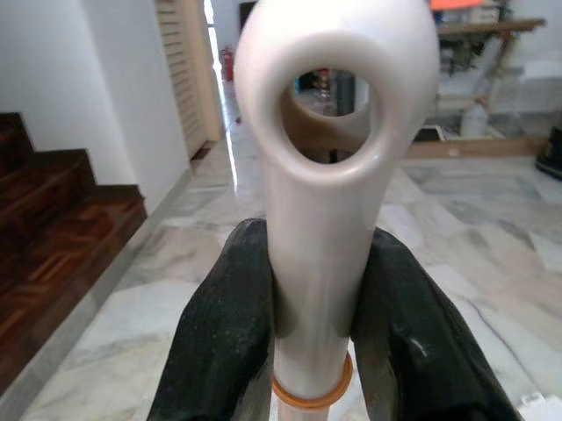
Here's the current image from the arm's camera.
Looking at this photo, what's the depth of the surface at (x=365, y=239)? A rough figure will do. Reply in plain English.

7 cm, roughly.

What is the distance between the surface at (x=365, y=239) and the surface at (x=506, y=359), measured point to point? A rough figure will do. Reply in plain English.

Just about 108 cm.

Quick sanity check: the surface at (x=405, y=249) more than 10 cm out from the camera?

no

I want to know how far the surface at (x=506, y=359) is from the camera. A rough figure will do. Reply in plain English.

91 cm or so.

What's the front-to-back distance from the surface at (x=268, y=260) to the surface at (x=118, y=343), relative to the camera? A rough figure will do. Reply in plain English.

by 96 cm

At what distance from the camera does the surface at (x=348, y=215) appear? A rough figure will do. Reply in plain English.

Roughly 6 cm.

Find the real distance, not the image one, between the surface at (x=103, y=353) and the surface at (x=348, y=215). A rough figure will do. Reply in plain English.

Just about 116 cm.

Say the depth of the surface at (x=103, y=353). A rough figure will do. Reply in plain English.

Roughly 101 cm.

